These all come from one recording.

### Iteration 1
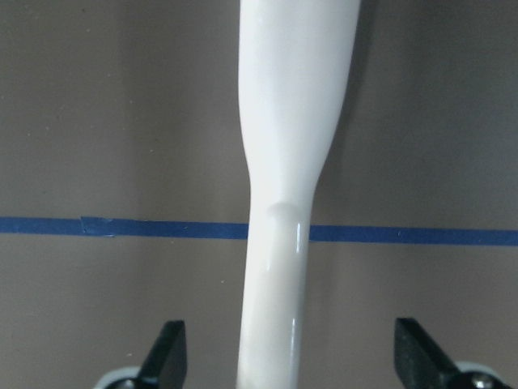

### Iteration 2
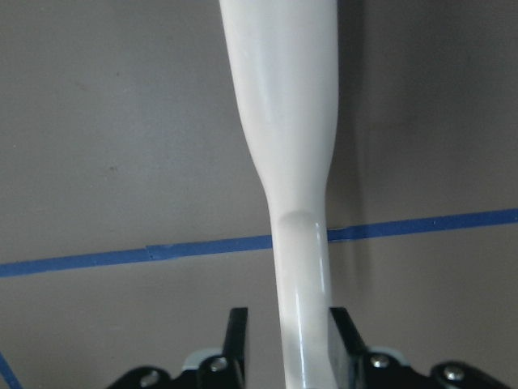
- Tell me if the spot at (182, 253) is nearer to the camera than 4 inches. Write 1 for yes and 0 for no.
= 0
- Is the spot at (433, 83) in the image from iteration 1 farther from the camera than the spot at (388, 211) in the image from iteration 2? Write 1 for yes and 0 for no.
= 0
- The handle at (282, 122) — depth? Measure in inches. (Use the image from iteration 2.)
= 5.3
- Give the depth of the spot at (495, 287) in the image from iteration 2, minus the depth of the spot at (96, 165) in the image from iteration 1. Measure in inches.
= 2.0
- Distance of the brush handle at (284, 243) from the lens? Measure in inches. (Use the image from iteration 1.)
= 5.4
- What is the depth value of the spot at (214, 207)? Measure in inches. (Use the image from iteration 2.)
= 8.5
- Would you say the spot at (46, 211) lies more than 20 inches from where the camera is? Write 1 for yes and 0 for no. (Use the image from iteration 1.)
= 0
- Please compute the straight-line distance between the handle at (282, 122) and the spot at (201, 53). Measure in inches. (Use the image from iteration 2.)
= 2.8
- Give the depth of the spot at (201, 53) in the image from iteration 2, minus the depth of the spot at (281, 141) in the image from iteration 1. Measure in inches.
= 2.0
